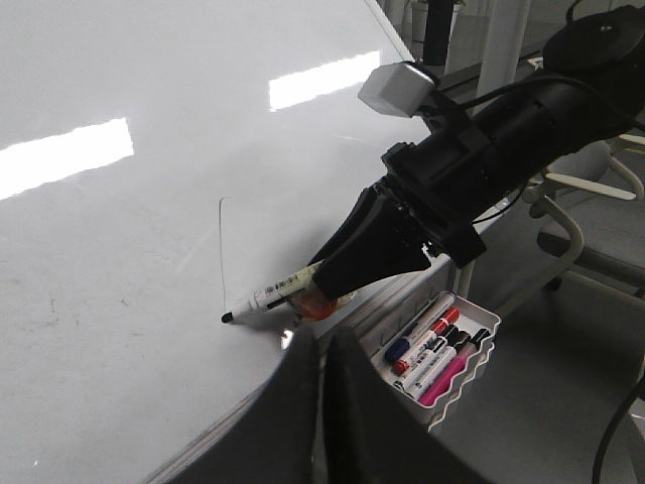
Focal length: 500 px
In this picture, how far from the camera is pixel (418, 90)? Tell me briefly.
Depth: 27.6 centimeters.
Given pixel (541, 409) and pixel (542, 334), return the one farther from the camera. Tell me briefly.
My answer is pixel (542, 334).
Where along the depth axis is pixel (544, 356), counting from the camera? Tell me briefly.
The camera is 157.2 centimeters from pixel (544, 356).
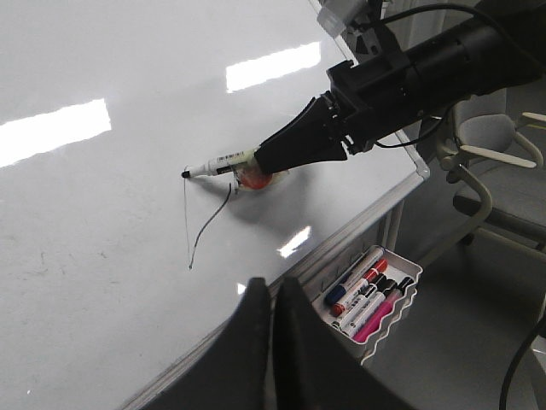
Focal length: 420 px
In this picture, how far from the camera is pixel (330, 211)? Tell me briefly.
Depth: 44.8 centimeters.
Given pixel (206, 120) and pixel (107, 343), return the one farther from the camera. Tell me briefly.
My answer is pixel (206, 120).
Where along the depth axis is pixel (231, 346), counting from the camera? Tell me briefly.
The camera is 7.8 centimeters from pixel (231, 346).
